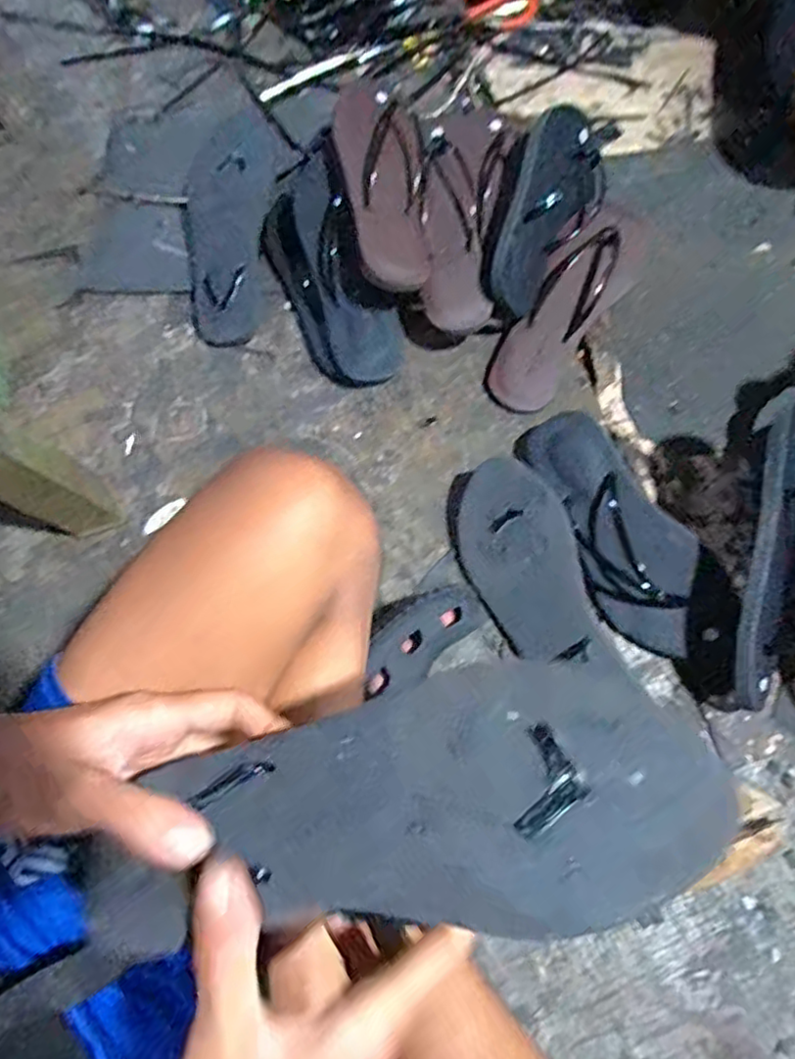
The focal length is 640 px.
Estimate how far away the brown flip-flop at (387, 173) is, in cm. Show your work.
Endpoints: (361, 79), (412, 293)
True size ~ 22.0 cm
Size in pixels = sqrt((412 - 361)**2 + (293 - 79)**2) = 220 px
Distance = focal length * true size / size in pixels = 640 * 22.0 / 220 = 64.0 cm
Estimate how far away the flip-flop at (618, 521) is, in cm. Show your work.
Endpoints: (557, 415), (685, 658)
True size ~ 25.4 cm
Size in pixels = sqrt((685 - 557)**2 + (658 - 415)**2) = 275 px
Distance = focal length * true size / size in pixels = 640 * 25.4 / 275 = 59.1 cm
